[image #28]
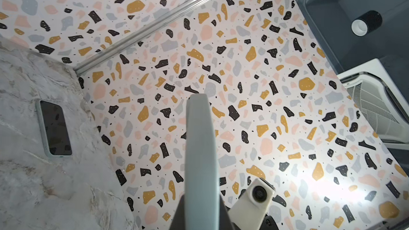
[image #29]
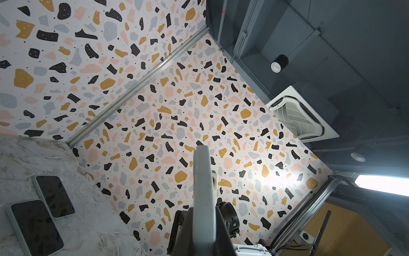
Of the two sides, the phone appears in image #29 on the left.
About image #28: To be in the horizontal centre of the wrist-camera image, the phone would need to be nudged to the right.
